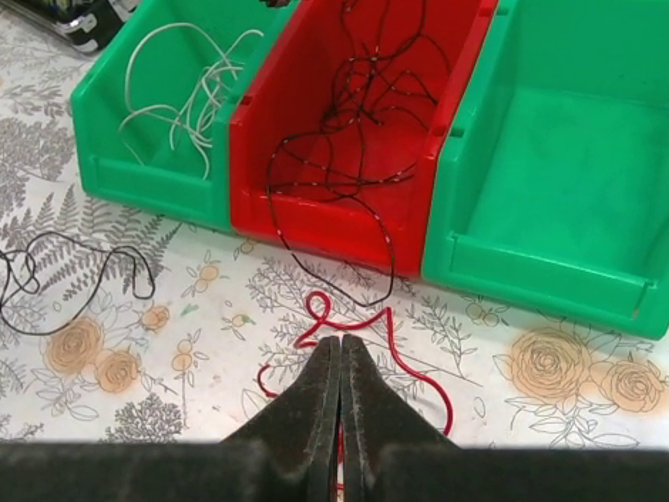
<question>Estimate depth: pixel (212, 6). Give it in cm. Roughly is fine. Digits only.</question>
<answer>43</answer>
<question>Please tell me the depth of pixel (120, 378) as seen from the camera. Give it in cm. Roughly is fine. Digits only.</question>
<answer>34</answer>
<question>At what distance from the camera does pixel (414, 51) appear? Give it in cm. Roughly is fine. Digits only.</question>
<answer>38</answer>
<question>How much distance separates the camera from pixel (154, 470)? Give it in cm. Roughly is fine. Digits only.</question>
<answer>3</answer>
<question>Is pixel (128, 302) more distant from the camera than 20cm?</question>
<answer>Yes.</answer>
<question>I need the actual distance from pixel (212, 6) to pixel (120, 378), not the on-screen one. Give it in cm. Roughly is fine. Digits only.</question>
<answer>28</answer>
